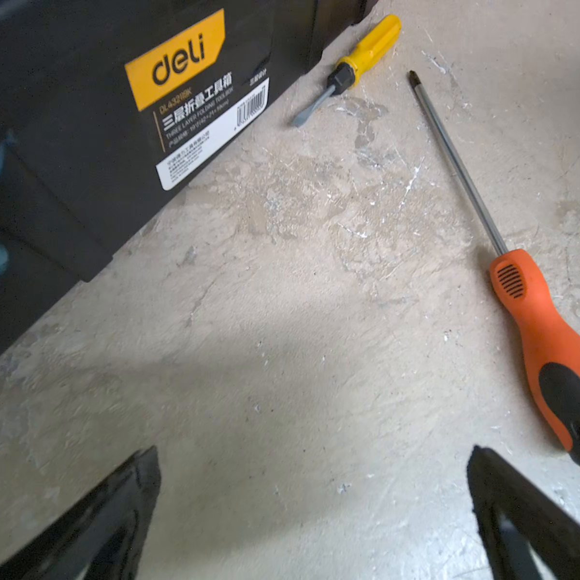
Question: Does the yellow screwdriver at 380,39 appear somewhere other than right of the photo's centre?
a. yes b. no
Answer: b

Question: A box must be placed so both the orange screwdriver at 573,391 and the yellow screwdriver at 380,39 are to its left in the image. Which one should it sit just beside, the yellow screwdriver at 380,39 or the orange screwdriver at 573,391?
a. the yellow screwdriver b. the orange screwdriver
Answer: b

Question: If the arm drove the camera straight at either of the yellow screwdriver at 380,39 or the orange screwdriver at 573,391 at the same speed, which would leave more time to stop before impact?
a. the yellow screwdriver b. the orange screwdriver
Answer: a

Question: Is more or less of the orange screwdriver at 573,391 found on the photo's left half than on its right half?
a. more b. less
Answer: b

